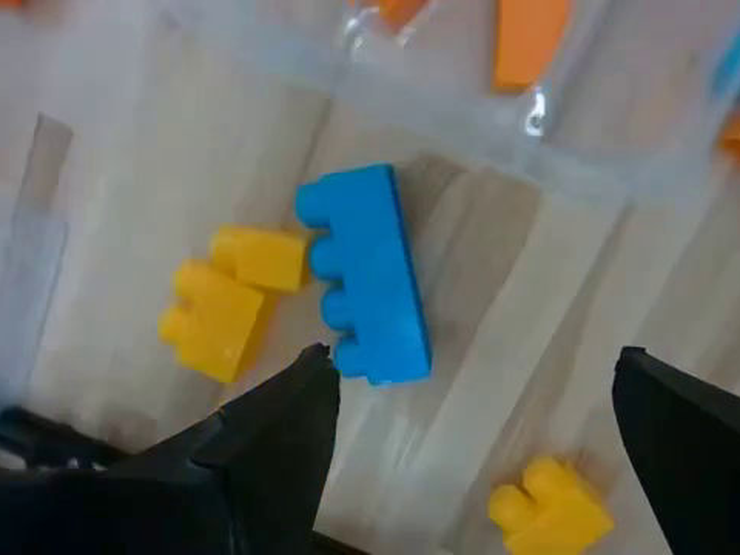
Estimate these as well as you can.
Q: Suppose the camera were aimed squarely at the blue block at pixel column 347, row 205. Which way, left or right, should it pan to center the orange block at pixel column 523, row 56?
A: right
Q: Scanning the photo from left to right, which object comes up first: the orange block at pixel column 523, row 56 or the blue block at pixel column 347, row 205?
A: the blue block
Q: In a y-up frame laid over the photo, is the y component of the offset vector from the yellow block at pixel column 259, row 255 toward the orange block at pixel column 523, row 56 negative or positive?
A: positive
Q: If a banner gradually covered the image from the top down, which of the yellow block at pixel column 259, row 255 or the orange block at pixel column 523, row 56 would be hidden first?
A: the orange block
